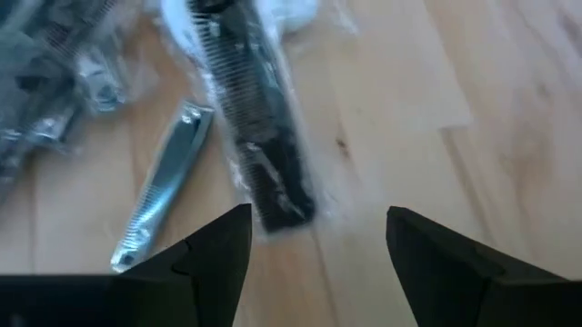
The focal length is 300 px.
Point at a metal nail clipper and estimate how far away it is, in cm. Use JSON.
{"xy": [162, 185], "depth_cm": 13.3}
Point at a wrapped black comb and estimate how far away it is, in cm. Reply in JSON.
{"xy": [255, 136], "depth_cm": 14.0}
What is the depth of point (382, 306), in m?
0.13
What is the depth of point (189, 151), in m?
0.14
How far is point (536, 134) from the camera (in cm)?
15.5
